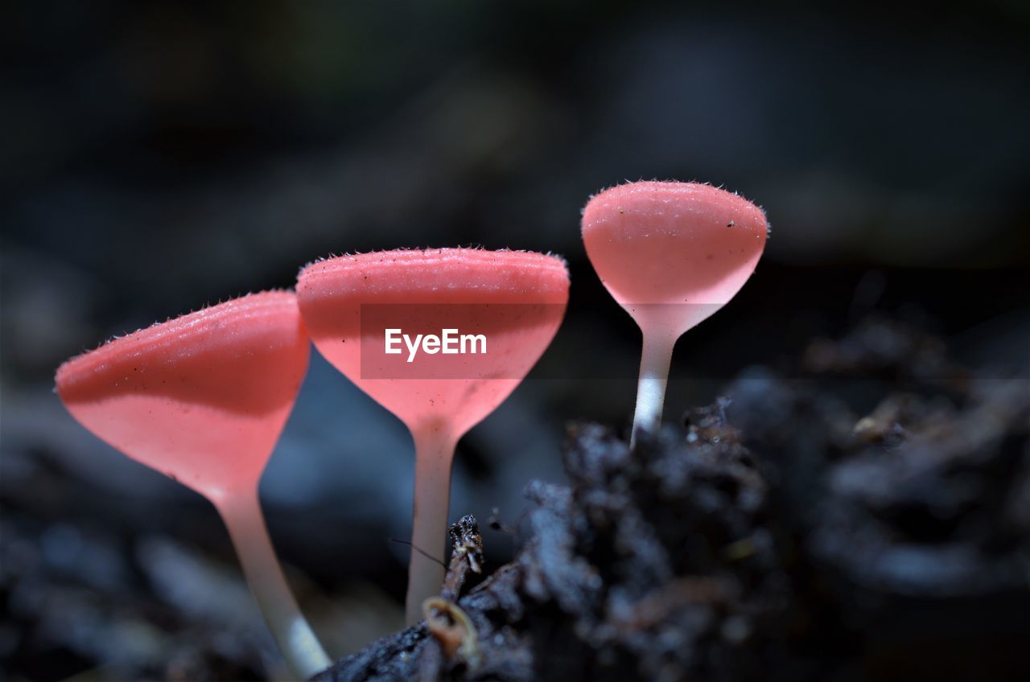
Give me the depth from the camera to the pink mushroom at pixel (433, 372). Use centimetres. 7.9 cm
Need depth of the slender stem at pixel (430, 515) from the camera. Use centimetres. 8.4 cm
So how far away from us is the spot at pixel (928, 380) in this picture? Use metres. 0.069 m
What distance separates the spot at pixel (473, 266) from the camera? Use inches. 2.8 in
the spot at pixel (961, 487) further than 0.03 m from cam yes
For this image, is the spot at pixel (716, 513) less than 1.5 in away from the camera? no
